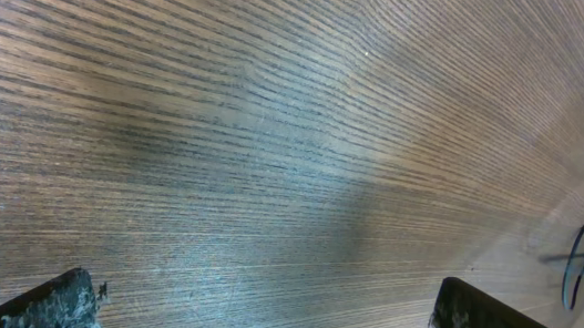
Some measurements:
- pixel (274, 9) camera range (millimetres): 111
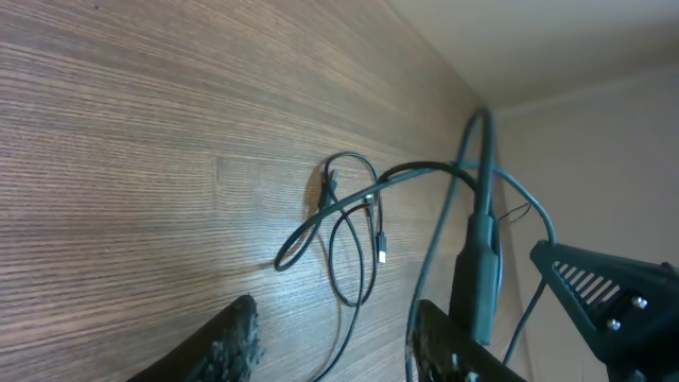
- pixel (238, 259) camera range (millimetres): 238
